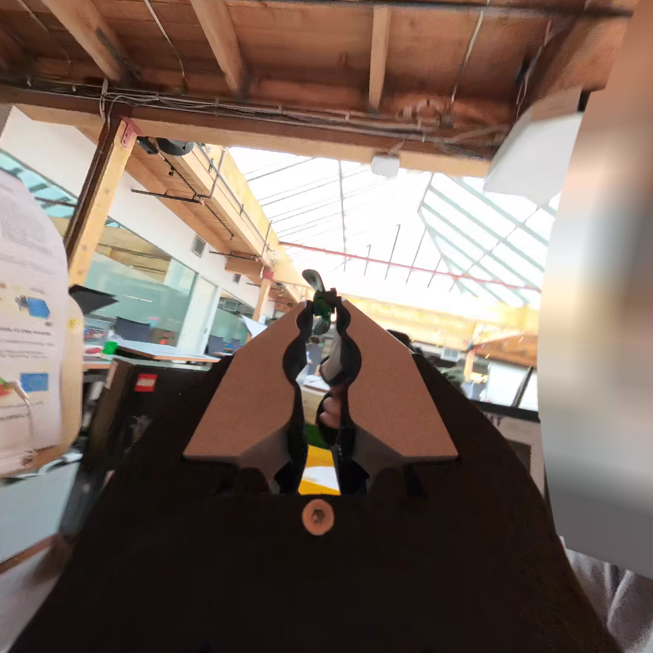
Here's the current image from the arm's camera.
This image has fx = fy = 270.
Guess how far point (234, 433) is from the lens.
Roughly 0.07 meters
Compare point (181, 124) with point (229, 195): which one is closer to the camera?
Point (181, 124)
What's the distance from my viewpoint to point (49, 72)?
Roughly 2.85 meters
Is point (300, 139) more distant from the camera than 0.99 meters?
Yes
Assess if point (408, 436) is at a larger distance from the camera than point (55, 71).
No
